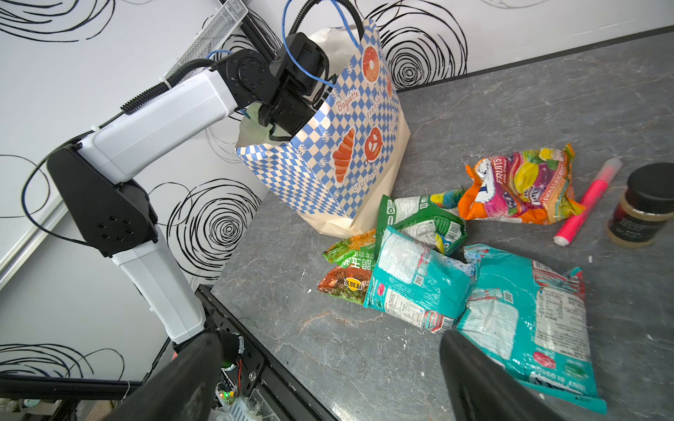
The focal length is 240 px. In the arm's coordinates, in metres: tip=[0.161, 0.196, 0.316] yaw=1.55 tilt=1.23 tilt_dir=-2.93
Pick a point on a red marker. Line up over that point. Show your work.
Red marker: pixel (574, 222)
Going straight down, the gripper lands at: (463, 392)
Gap right in the image ≈ 0.192 m
Gap up in the image ≈ 0.157 m
Image right, in the arm's axes = (cos(yaw), sin(yaw)) = (cos(1.55), sin(1.55)) = (0.021, 1.000)
Image up, in the arm's axes = (-sin(yaw), cos(yaw)) = (-1.000, 0.021)
Move = gap right × image right + gap up × image up = 0.192 × (0.021, 1.000) + 0.157 × (-1.000, 0.021) = (-0.153, 0.195) m
Target = tip + move = (0.161, 0.196) + (-0.153, 0.195) = (0.008, 0.391) m
Distance to move = √((-0.153)² + 0.195²) = 0.248 m
Lined up before the move (within 0.02 m)? 0.248 ≥ 0.02, so no
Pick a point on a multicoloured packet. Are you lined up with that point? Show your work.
Multicoloured packet: pixel (523, 189)
Going straight down, the gripper lands at: (463, 392)
Gap right in the image ≈ 0.161 m
Gap up in the image ≈ 0.212 m
Image right, in the arm's axes = (cos(yaw), sin(yaw)) = (cos(1.55), sin(1.55)) = (0.021, 1.000)
Image up, in the arm's axes = (-sin(yaw), cos(yaw)) = (-1.000, 0.021)
Move = gap right × image right + gap up × image up = 0.161 × (0.021, 1.000) + 0.212 × (-1.000, 0.021) = (-0.209, 0.165) m
Target = tip + move = (0.161, 0.196) + (-0.209, 0.165) = (-0.048, 0.361) m
Distance to move = √((-0.209)² + 0.165²) = 0.266 m
Lined up (within 0.02 m)? 0.266 ≥ 0.02, so no
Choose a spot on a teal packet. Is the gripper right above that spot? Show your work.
Teal packet: pixel (420, 282)
Going straight down, the gripper lands at: (463, 392)
Gap right in the image ≈ -0.007 m
Gap up in the image ≈ 0.114 m
Image right, in the arm's axes = (cos(yaw), sin(yaw)) = (cos(1.55), sin(1.55)) = (0.021, 1.000)
Image up, in the arm's axes = (-sin(yaw), cos(yaw)) = (-1.000, 0.021)
Move = gap right × image right + gap up × image up = -0.007 × (0.021, 1.000) + 0.114 × (-1.000, 0.021) = (-0.114, -0.005) m
Target = tip + move = (0.161, 0.196) + (-0.114, -0.005) = (0.047, 0.191) m
Distance to move = √((-0.114)² + (-0.005)²) = 0.114 m
Lined up (within 0.02 m)? 0.114 ≥ 0.02, so no
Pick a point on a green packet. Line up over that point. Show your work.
Green packet: pixel (424, 218)
Going straight down, the gripper lands at: (463, 392)
Gap right in the image ≈ 0.025 m (as if seen from straight overhead; perspective puts the point's pixel left of the landing spot)
Gap up in the image ≈ 0.210 m
Image right, in the arm's axes = (cos(yaw), sin(yaw)) = (cos(1.55), sin(1.55)) = (0.021, 1.000)
Image up, in the arm's axes = (-sin(yaw), cos(yaw)) = (-1.000, 0.021)
Move = gap right × image right + gap up × image up = 0.025 × (0.021, 1.000) + 0.210 × (-1.000, 0.021) = (-0.209, 0.029) m
Target = tip + move = (0.161, 0.196) + (-0.209, 0.029) = (-0.048, 0.225) m
Distance to move = √((-0.209)² + 0.029²) = 0.211 m
Lined up before the move (within 0.02 m)? 0.211 ≥ 0.02, so no
